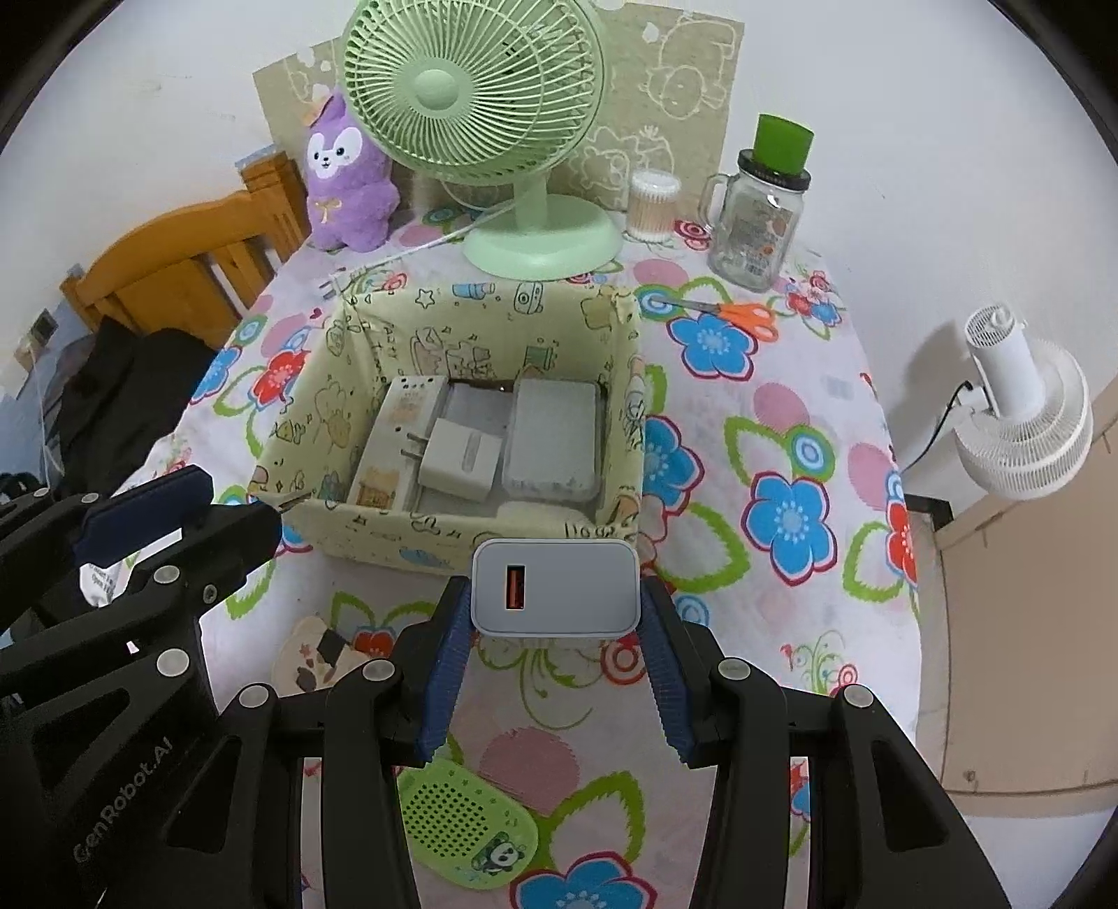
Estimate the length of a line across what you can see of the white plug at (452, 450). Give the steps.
True span ~ 4.3 cm
Endpoints: (439, 490), (461, 425)
Span in the image = sqrt((461 - 439)**2 + (490 - 425)**2) = 69 px
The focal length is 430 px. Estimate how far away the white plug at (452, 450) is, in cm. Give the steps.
Depth = focal length * true span / span in the image = 430 * 4.3 / 69 = 26.8 cm
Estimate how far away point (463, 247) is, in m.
0.43
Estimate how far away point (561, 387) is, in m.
0.28
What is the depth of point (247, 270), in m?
0.54
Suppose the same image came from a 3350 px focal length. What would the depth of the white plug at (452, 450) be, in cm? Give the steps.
Depth = focal length * true span / span in the image = 3350 * 4.3 / 69 = 208.8 cm
